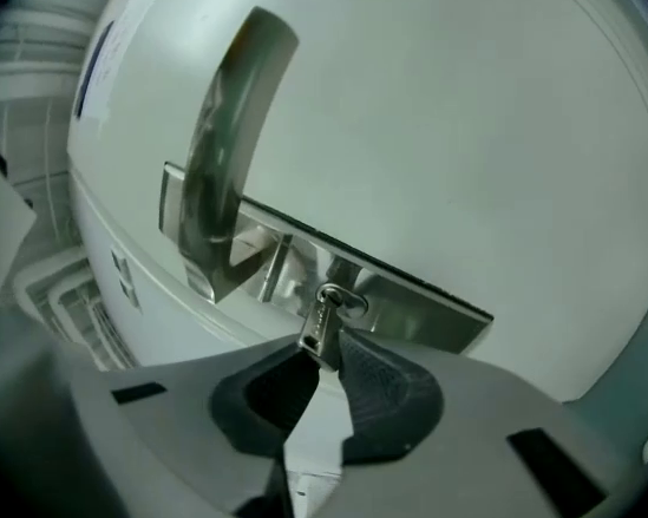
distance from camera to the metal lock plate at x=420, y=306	12.2 cm
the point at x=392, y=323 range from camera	14.1 cm
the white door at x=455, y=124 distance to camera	7.7 cm
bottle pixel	No bottle in this image
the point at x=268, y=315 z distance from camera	16.4 cm
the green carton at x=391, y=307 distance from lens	Not in view
